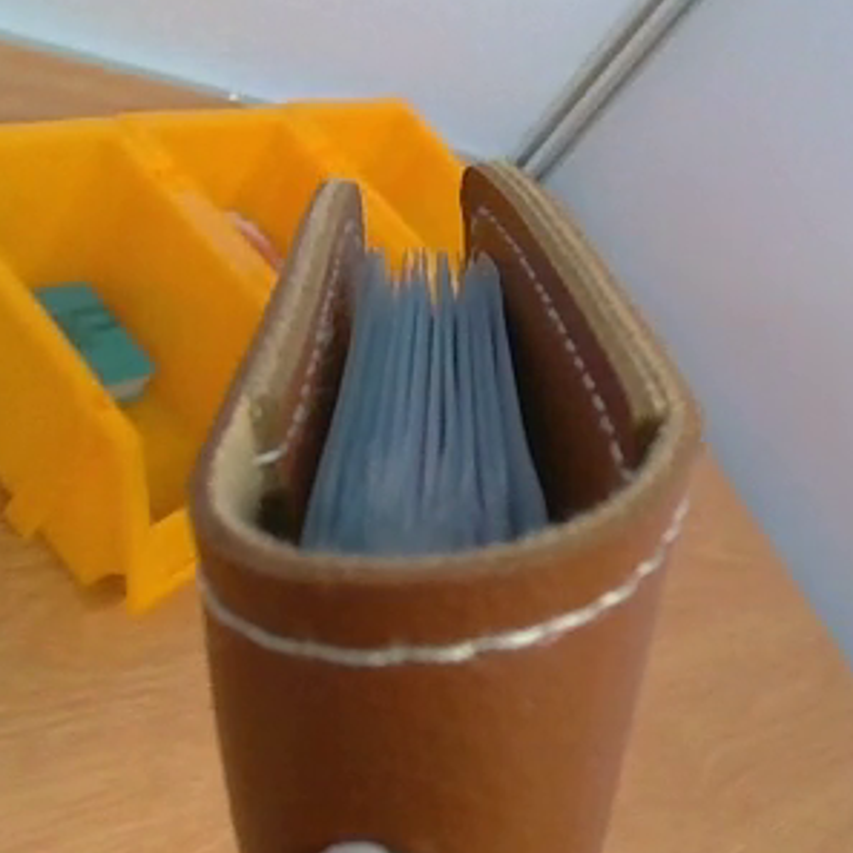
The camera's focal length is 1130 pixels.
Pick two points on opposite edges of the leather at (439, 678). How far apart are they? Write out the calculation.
Physical span ≈ 1.9 cm
Opposite edges: (207, 624), (626, 723)
Span in the image = √((626 − 207)² + (723 − 624)²) = 431 px
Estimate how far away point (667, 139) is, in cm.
86.2
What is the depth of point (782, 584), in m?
0.774
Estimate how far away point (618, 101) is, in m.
0.889
